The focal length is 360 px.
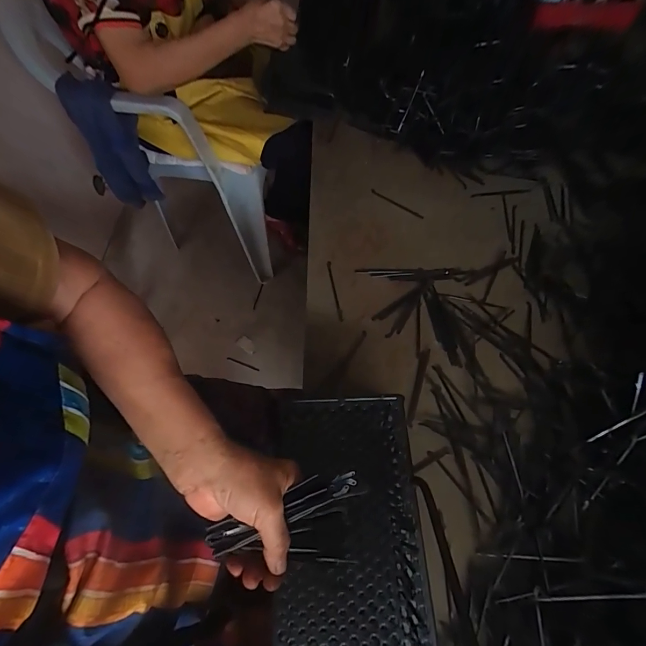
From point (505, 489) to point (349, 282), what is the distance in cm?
35.4

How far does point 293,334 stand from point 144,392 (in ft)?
2.535

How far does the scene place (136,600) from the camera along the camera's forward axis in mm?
266

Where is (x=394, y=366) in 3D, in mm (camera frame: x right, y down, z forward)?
(103, 63, 520)

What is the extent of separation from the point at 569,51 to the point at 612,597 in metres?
1.101

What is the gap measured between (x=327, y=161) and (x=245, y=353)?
0.609 m

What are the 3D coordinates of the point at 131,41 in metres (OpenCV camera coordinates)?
(-0.329, -0.485, 0.624)

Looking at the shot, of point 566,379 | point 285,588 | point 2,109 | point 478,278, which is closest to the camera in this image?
point 285,588

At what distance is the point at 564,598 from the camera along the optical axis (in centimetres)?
37.0

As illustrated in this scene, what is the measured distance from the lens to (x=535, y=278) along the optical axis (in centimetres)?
59.1

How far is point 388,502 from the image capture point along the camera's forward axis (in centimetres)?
36.4

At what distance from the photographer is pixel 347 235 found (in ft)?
2.064

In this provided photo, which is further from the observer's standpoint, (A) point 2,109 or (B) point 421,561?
(A) point 2,109

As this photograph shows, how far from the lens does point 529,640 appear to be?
36.0 centimetres

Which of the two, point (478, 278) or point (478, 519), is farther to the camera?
point (478, 278)

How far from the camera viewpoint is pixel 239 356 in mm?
1089

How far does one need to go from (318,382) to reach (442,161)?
1.778 ft

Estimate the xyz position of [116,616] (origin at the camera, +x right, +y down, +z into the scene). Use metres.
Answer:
(-0.144, 0.204, 0.252)

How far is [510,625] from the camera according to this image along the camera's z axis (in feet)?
1.213

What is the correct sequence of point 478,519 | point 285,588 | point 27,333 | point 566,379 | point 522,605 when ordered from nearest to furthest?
point 27,333 → point 285,588 → point 522,605 → point 478,519 → point 566,379

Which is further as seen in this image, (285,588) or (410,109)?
(410,109)

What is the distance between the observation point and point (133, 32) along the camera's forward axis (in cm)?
61.6

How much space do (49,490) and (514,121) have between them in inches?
35.16
